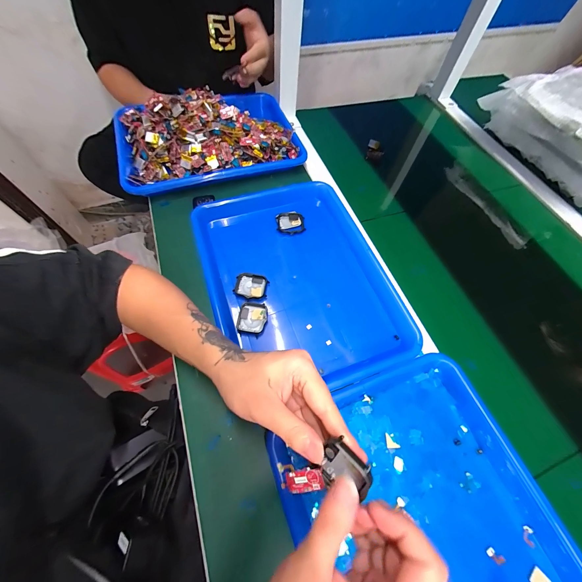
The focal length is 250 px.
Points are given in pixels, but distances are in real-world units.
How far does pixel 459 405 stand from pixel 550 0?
6.070 ft

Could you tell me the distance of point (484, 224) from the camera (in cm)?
134.8

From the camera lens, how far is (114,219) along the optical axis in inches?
50.13

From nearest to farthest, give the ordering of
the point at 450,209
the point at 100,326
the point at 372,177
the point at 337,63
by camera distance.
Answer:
the point at 100,326, the point at 372,177, the point at 337,63, the point at 450,209

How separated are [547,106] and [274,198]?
0.544m

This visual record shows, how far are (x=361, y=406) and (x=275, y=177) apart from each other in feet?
1.372

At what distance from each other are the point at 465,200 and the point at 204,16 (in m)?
1.369

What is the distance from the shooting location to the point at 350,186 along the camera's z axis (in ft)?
2.663

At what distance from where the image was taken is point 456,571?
243 millimetres

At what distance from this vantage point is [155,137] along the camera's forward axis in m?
0.448

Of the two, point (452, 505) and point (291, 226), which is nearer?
point (452, 505)

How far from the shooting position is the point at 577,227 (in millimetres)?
471

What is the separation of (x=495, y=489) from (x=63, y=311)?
49.5cm

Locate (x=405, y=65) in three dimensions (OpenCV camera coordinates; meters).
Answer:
(0.504, -0.999, 1.113)

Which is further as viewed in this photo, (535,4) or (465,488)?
(535,4)

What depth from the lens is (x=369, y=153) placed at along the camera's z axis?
52.4 cm

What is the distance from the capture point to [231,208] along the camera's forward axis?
0.423 metres

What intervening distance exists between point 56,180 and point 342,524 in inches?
58.86

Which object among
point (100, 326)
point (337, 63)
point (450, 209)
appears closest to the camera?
point (100, 326)

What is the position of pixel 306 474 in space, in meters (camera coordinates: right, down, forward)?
(0.012, 0.141, 0.194)

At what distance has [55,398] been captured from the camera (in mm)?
260

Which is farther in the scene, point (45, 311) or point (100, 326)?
point (100, 326)

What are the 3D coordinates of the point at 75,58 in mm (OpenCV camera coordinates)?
(-603, -652, 706)
